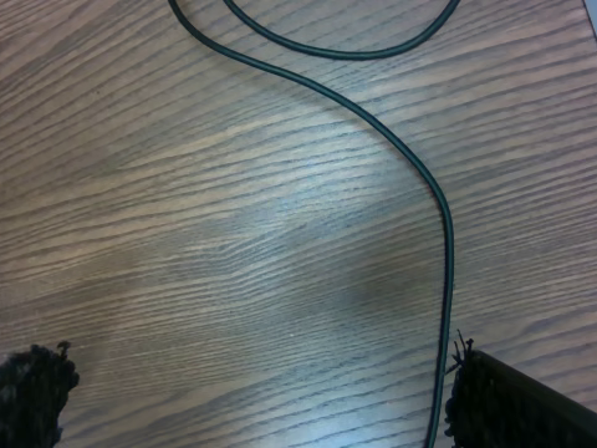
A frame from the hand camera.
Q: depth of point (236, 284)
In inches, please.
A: Close to 10.5 in.
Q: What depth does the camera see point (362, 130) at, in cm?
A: Depth: 25.1 cm.
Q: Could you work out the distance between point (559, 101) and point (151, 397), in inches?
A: I get 12.6 in.
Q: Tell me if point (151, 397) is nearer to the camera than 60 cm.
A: yes
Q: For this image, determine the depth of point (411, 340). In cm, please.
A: Maybe 25.5 cm.
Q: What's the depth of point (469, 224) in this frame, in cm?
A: The camera is 24.6 cm from point (469, 224).
